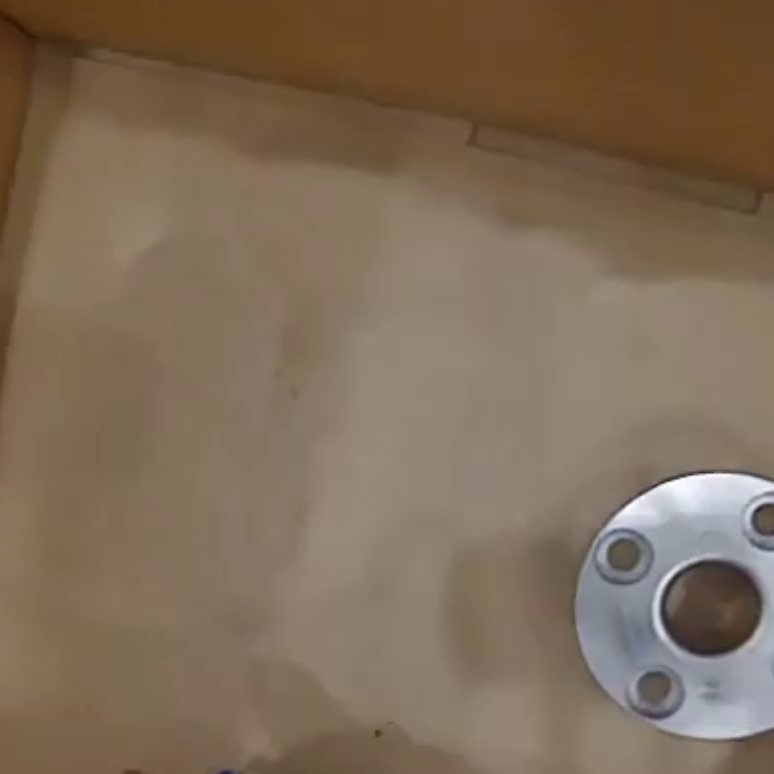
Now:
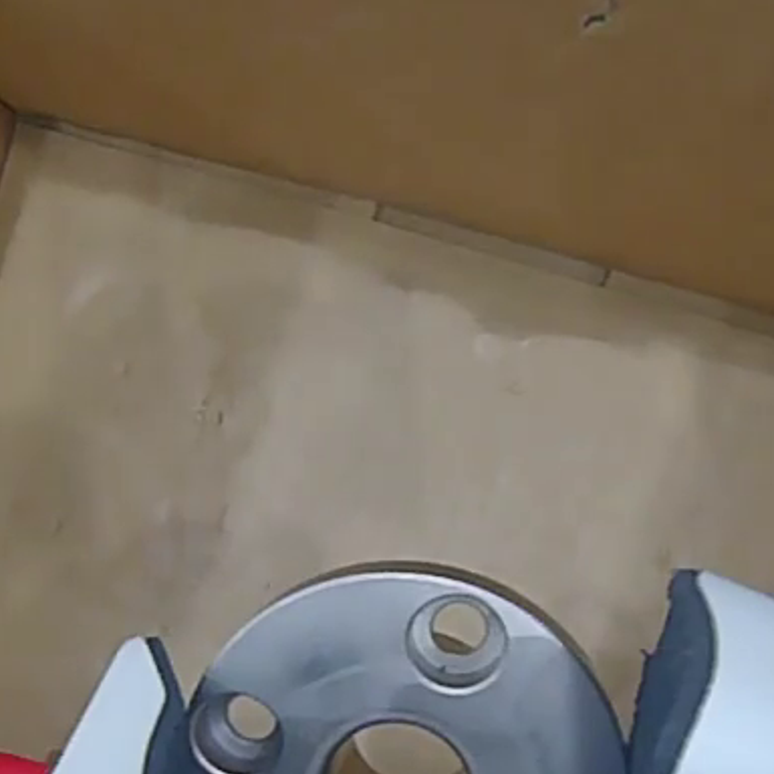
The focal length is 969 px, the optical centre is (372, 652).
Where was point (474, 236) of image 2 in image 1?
[595, 160]
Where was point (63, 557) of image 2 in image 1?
[126, 557]
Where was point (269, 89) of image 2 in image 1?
out of view
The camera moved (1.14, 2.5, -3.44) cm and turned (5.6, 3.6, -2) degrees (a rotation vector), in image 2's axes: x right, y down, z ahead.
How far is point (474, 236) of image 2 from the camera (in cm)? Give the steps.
Match in image 1: (595, 160)
Lens distortion: too large to triangulate
Estimated depth ~ 25.0 cm
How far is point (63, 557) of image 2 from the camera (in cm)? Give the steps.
Match in image 1: (126, 557)
Lens distortion: small
Corrected for the turn = (126, 557) rotated by (-5.6, -3.6, 2) degrees = (63, 641)
Disparity in y = 641 - 557 = 84 px
Pixels from centre = 641 - 652 = -11 px
Depth = (focal length * move down - pixels from centre * move ahead) / disparity = (969 * 2.5 - (-11) * (-3.44)) / 84 = (2422.5 - 37.84) / 84 = 2384.66 / 84 = 28.4 cm
